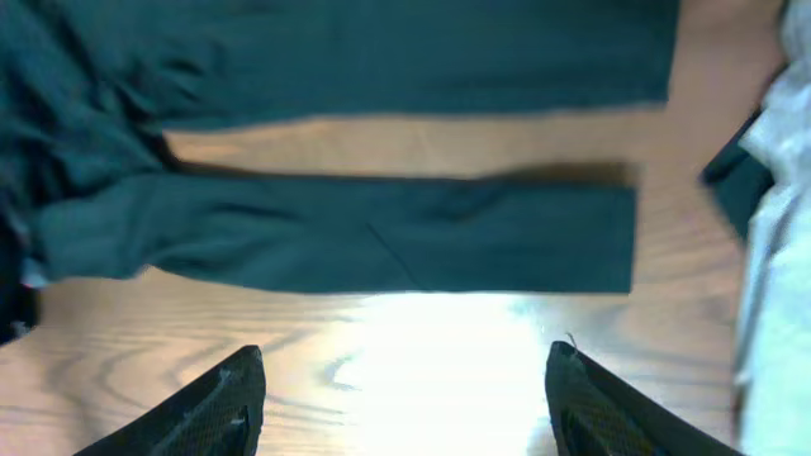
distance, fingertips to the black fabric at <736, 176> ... 28 centimeters.
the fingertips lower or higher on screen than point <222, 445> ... Higher.
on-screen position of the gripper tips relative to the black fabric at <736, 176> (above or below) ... Below.
